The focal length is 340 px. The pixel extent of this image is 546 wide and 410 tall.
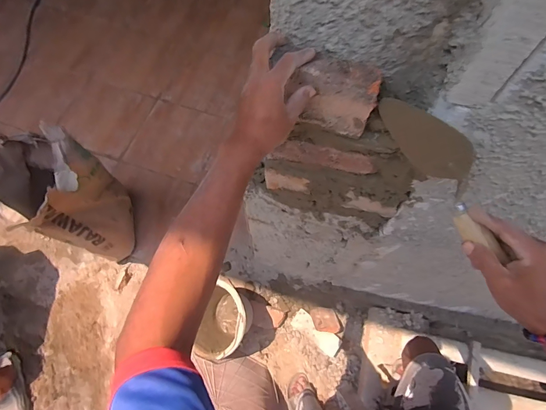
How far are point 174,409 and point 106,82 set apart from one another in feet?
6.101

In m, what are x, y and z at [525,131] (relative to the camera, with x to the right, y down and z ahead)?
(0.292, -0.085, 0.382)

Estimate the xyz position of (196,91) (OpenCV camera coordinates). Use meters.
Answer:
(-0.387, -0.576, 1.707)

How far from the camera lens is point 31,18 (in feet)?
5.916

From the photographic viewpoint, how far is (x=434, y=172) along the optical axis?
44.3 cm

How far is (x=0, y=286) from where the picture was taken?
4.560 ft

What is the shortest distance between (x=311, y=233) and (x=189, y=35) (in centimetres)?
150.3

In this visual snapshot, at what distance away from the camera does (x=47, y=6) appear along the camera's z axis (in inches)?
74.28

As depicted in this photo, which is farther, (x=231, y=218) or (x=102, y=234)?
(x=102, y=234)

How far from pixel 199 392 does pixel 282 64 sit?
34.4cm

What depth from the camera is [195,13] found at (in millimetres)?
1858

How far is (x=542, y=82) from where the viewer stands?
1.066 feet

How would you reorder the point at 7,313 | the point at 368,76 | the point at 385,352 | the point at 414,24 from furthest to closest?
1. the point at 7,313
2. the point at 385,352
3. the point at 368,76
4. the point at 414,24

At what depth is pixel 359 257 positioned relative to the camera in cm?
91.6

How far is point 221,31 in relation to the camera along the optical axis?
5.963ft

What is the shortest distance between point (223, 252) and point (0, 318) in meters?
1.502

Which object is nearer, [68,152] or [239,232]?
[68,152]

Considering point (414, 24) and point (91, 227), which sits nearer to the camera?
point (414, 24)

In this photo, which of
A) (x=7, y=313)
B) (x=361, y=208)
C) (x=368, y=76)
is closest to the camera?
(x=368, y=76)

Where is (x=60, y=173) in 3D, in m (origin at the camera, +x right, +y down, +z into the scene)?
(-0.593, -0.086, 0.946)

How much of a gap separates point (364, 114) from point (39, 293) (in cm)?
152.6

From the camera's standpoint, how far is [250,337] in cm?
126.7

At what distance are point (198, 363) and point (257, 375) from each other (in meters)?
0.214
